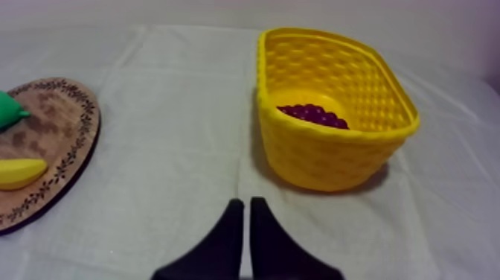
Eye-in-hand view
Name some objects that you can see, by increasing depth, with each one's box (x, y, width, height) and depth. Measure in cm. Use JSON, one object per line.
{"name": "yellow toy banana", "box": [0, 159, 48, 32], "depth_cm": 24.9}
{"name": "brown decorated plate", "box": [0, 78, 100, 157], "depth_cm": 33.6}
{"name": "purple grape bunch", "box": [278, 104, 71, 26], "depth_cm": 34.8}
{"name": "yellow plastic basket", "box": [257, 28, 163, 163], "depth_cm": 42.6}

